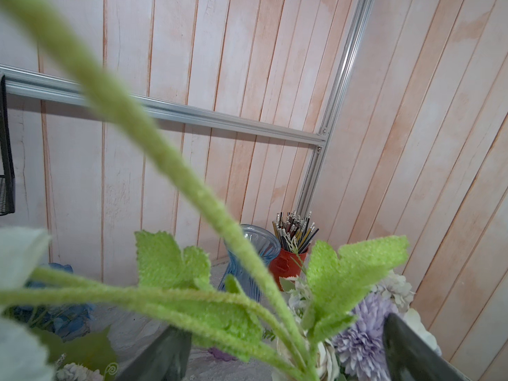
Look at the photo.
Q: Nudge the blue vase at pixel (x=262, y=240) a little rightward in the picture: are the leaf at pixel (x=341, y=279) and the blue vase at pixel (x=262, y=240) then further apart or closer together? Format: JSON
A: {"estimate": "closer together"}
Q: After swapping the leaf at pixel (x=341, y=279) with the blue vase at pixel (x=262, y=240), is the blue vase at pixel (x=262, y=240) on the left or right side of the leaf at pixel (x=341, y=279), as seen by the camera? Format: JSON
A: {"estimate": "right"}
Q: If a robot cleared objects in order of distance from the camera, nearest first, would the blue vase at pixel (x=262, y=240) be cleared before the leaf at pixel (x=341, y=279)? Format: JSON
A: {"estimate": "no"}
